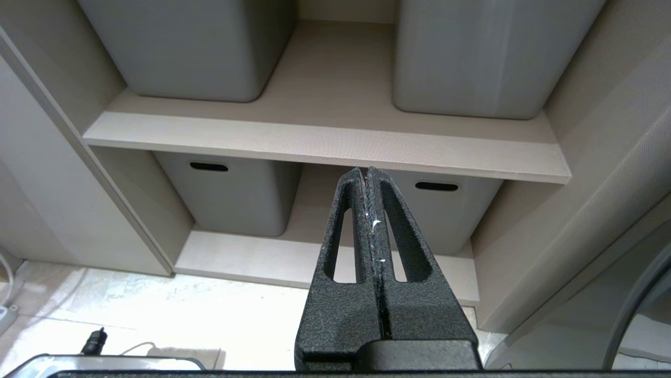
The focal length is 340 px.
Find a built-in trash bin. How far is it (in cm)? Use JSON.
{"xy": [194, 49], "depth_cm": 48.9}
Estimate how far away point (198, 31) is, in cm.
46.6
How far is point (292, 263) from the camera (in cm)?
82.6
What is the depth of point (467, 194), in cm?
64.1
